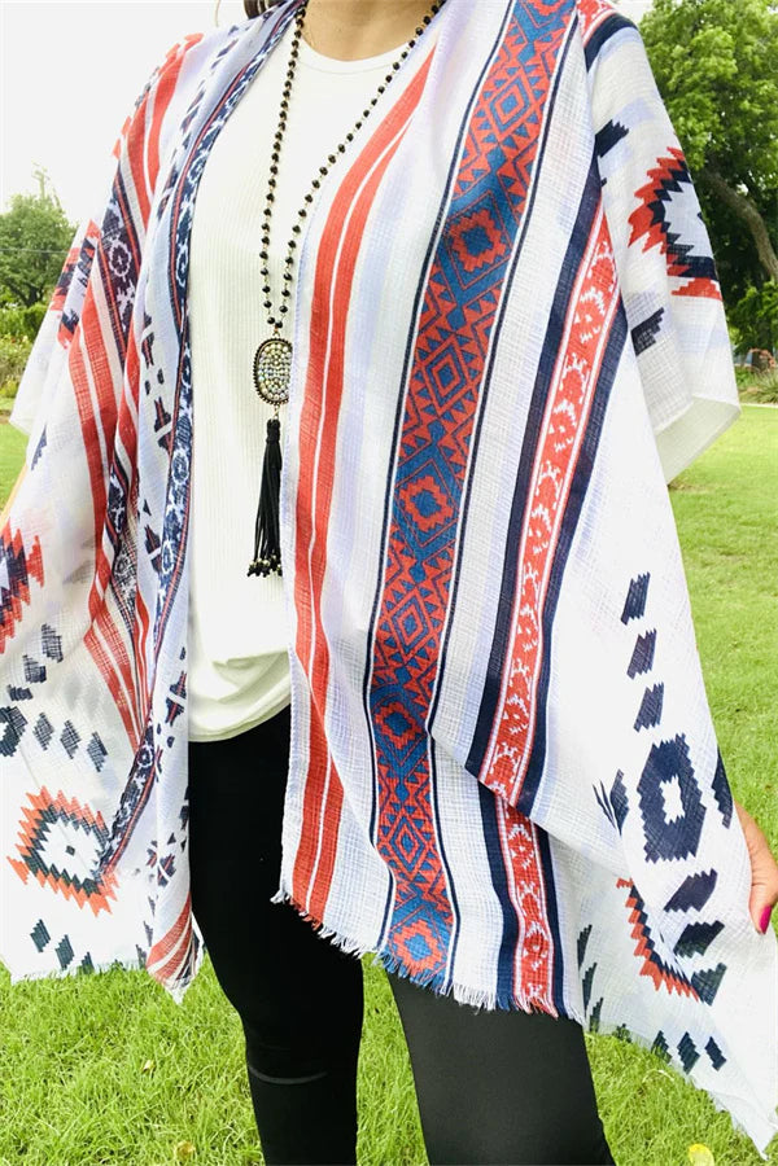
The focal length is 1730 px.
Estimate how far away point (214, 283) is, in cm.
132.7
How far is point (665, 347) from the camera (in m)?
1.22
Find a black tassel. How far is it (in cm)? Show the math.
Location: (269, 507)
Edges: (265, 574), (275, 417)
Size in the image = √((275 - 265)² + (574 - 417)²) = 157 px
True size ≈ 12.1 cm
Depth = focal length · true size / size in the image = 1730 · 12.1 / 157 = 133.3 cm
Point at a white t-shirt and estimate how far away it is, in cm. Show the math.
Location: (224, 368)
Edges: (209, 736), (292, 21)
Size in the image = √((292 - 209)² + (736 - 21)²) = 720 px
True size ≈ 56.1 cm
Depth = focal length · true size / size in the image = 1730 · 56.1 / 720 = 134.8 cm
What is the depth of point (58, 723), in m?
1.56
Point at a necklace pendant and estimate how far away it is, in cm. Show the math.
Location: (272, 369)
Edges: (272, 404), (276, 334)
Size in the image = √((276 - 272)² + (404 - 334)²) = 70 px
True size ≈ 5.4 cm
Depth = focal length · true size / size in the image = 1730 · 5.4 / 70 = 133.5 cm
